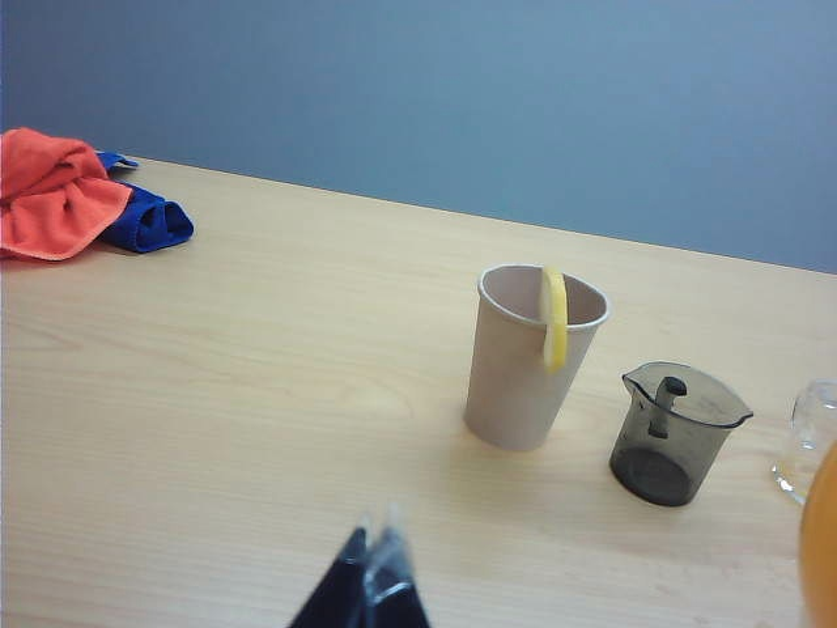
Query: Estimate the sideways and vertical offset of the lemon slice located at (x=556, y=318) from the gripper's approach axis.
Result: 6.5 cm to the right, 5.3 cm down.
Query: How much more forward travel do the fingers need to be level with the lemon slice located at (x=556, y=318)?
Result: About 17.2 cm.
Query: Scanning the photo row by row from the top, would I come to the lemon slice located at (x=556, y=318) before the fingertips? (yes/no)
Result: Yes.
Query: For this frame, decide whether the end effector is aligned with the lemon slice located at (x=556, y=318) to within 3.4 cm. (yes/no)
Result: No.
